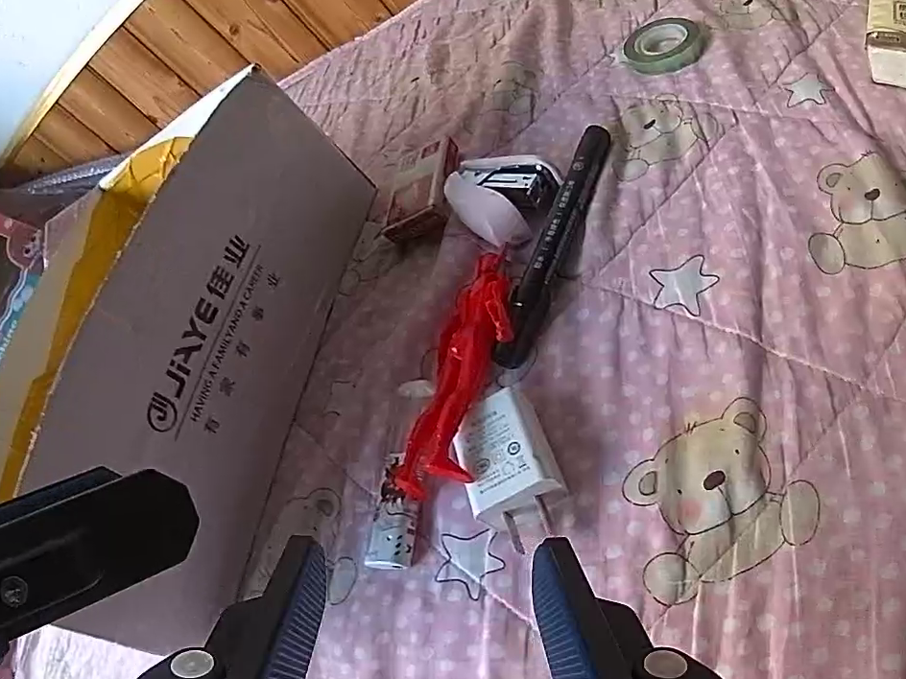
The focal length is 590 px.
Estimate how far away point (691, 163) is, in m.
0.237
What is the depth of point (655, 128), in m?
0.258
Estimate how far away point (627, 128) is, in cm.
27.1
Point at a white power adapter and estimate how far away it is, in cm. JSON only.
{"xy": [504, 452], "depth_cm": 20.3}
